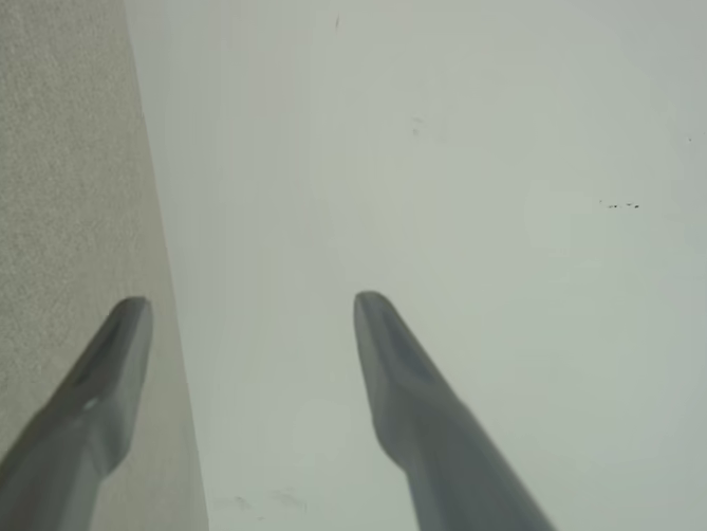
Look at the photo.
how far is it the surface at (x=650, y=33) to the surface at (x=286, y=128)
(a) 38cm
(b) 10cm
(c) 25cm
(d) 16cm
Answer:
a
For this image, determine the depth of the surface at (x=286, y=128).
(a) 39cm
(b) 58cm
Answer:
b
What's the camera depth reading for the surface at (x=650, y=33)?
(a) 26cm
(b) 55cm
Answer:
b
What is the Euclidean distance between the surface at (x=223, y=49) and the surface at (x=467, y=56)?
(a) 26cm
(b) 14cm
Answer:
a
